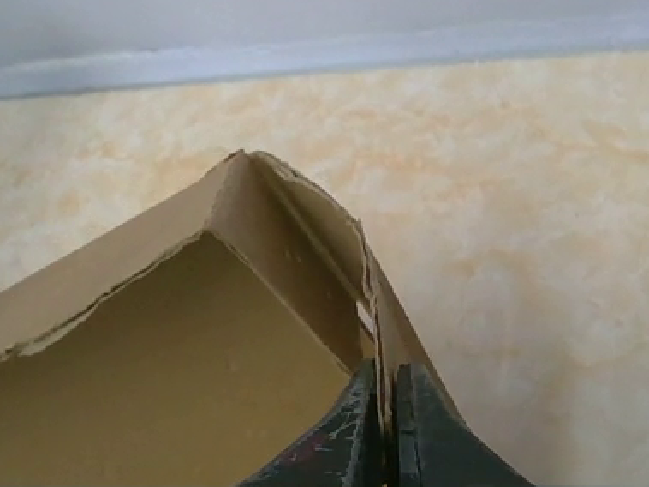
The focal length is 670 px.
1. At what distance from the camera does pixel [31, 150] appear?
61.0 centimeters
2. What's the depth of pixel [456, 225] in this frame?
38.7 centimeters
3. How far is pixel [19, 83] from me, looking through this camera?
67.9 centimeters
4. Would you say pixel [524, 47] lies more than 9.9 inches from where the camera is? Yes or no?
Yes
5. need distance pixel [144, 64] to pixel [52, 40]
9.8 centimeters
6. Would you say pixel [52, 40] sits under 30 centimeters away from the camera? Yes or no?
No
